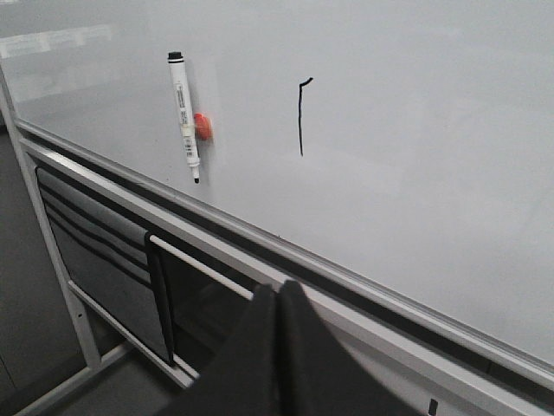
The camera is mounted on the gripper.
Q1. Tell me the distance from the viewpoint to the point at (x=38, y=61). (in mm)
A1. 652 mm.

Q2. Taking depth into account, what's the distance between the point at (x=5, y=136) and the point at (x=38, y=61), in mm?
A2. 303 mm.

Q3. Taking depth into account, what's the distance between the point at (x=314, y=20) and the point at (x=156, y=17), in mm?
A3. 198 mm.

